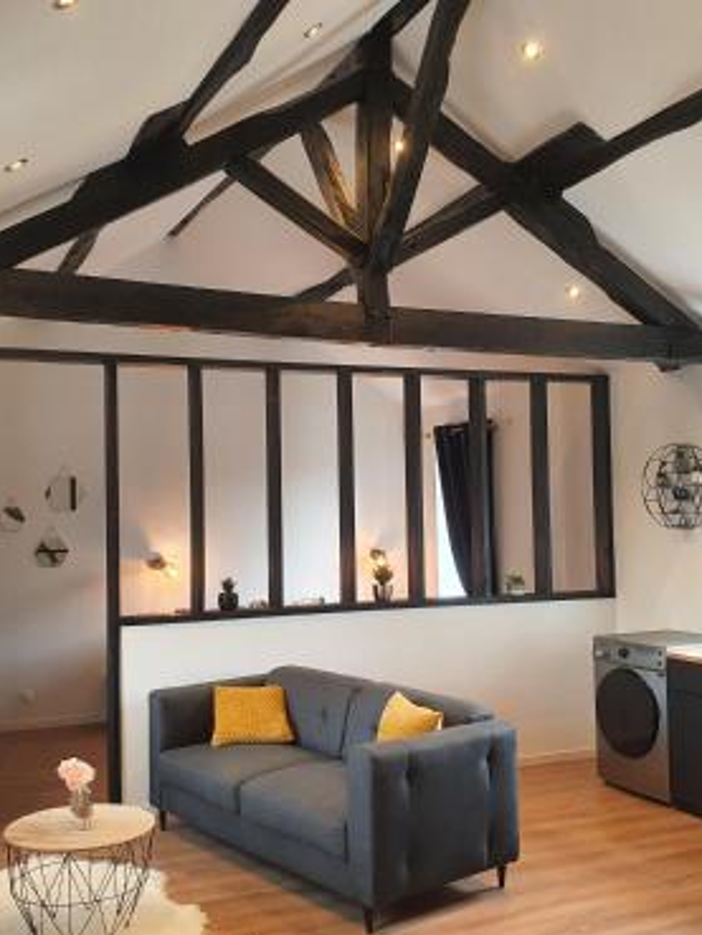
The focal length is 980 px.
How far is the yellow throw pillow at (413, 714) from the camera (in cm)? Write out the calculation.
Opposite edges: (379, 717), (444, 717)
Physical span ≈ 29.0 cm
Apparent span = 444 − 379 = 65 px
Distance = focal length × physical span / apparent span = 980 × 29.0 / 65 = 437.2 cm
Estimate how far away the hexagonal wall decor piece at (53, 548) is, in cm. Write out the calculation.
Opposite edges: (51, 529), (51, 568)
Physical span ≈ 31.2 cm
Apparent span = 568 − 529 = 39 px
Distance = focal length × physical span / apparent span = 980 × 31.2 / 39 = 784.0 cm
